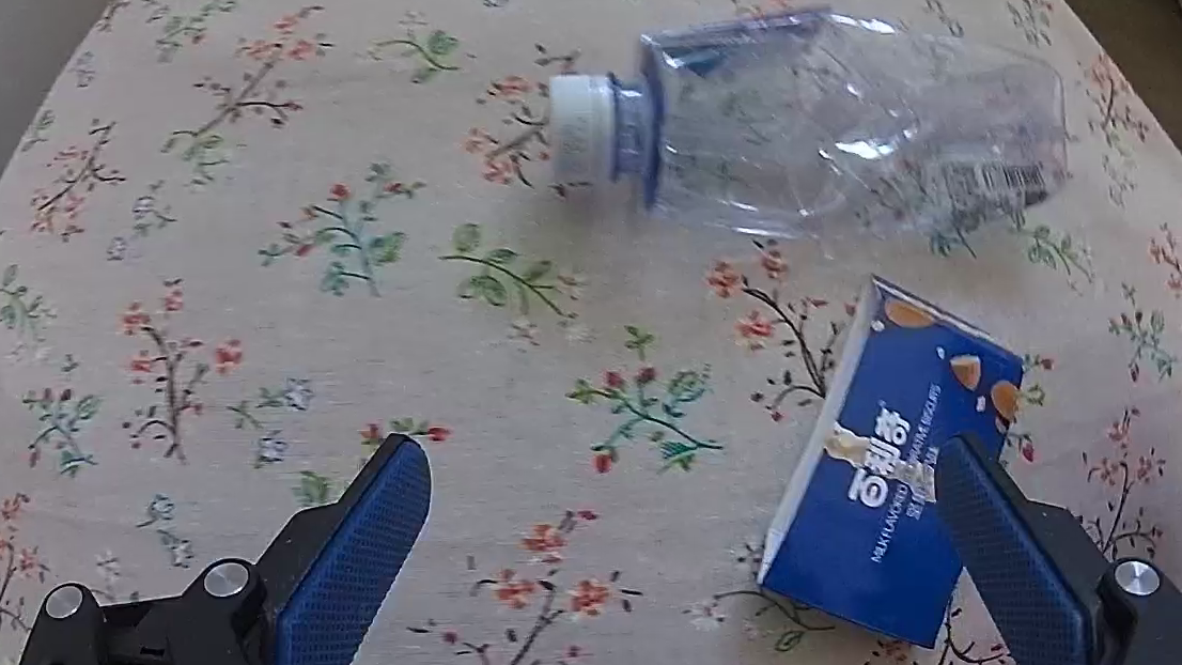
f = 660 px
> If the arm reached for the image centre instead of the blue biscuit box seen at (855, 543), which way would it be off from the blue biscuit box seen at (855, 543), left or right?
left
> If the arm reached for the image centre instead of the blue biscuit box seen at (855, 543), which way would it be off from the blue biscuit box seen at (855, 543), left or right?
left
